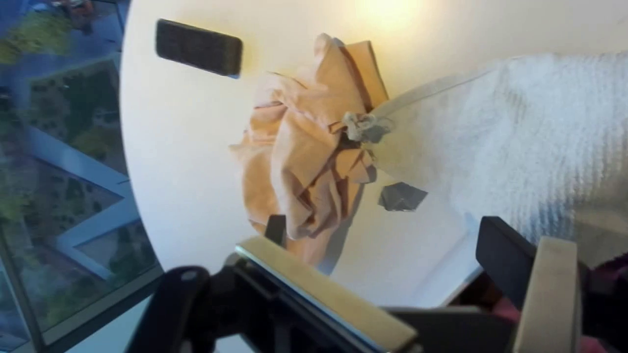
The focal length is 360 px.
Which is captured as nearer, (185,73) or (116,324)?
(185,73)

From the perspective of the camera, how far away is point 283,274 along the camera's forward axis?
10.0cm

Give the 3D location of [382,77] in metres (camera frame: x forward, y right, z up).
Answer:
(0.406, 0.075, 0.114)

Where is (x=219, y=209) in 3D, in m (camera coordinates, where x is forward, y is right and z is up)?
(0.585, -0.157, -0.051)

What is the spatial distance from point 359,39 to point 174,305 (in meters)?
0.376

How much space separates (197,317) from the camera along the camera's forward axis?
94mm

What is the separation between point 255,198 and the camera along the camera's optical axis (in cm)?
44.8

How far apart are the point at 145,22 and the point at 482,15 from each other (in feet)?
1.517

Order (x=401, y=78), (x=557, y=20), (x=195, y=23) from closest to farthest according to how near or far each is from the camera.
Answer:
(x=557, y=20)
(x=401, y=78)
(x=195, y=23)

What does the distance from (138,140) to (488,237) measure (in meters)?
0.615

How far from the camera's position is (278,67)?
1.511 feet

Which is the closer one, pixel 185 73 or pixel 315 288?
pixel 315 288

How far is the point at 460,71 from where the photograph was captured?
1.201ft

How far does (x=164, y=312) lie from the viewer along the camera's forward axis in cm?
8.8

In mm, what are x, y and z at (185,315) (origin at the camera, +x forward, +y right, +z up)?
(87, -32, -33)

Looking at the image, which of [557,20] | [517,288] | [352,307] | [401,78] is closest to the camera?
[352,307]

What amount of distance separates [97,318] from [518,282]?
2093 millimetres

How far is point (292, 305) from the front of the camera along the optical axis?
88 mm

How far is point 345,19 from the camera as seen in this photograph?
1.328ft

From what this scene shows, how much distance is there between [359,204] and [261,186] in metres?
0.128

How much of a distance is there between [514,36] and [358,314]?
35.1 centimetres

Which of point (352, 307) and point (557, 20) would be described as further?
point (557, 20)

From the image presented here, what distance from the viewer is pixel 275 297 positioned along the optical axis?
9.4 cm
